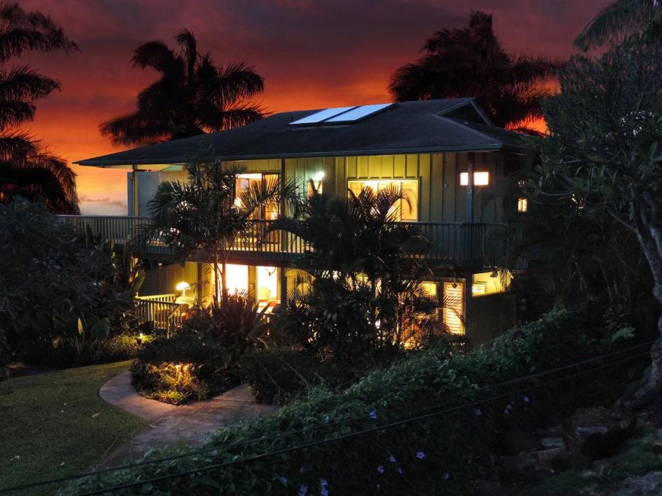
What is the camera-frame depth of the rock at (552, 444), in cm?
928.1
